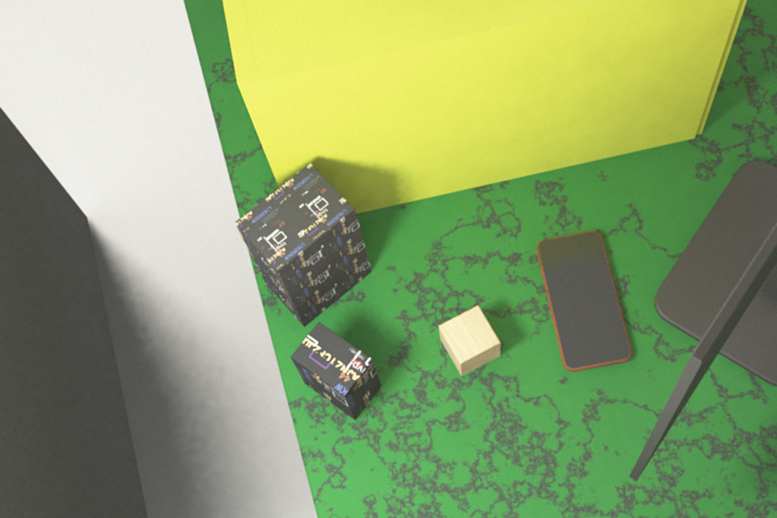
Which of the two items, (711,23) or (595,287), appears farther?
(595,287)

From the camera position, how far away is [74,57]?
2220 mm

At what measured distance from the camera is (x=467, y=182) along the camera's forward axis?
1.294 metres

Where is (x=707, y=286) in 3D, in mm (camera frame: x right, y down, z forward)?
(338, 30, 1230)

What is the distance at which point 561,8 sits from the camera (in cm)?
102.6

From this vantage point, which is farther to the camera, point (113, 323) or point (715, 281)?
point (113, 323)

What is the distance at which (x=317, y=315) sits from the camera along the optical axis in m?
1.262

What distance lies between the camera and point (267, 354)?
6.432 ft

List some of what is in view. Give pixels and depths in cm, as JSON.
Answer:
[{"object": "box", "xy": [306, 244], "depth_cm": 111.6}]

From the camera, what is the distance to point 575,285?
1.245 meters

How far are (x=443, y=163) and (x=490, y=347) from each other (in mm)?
205

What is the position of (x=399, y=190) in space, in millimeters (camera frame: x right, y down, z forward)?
(12, -75, 1278)

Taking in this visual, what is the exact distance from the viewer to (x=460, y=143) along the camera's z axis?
1206mm

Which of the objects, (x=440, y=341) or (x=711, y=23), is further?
(x=440, y=341)

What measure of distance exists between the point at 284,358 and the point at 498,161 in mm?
315

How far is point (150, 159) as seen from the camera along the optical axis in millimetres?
2122

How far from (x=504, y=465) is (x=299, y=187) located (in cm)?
35.2

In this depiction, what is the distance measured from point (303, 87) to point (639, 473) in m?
0.458
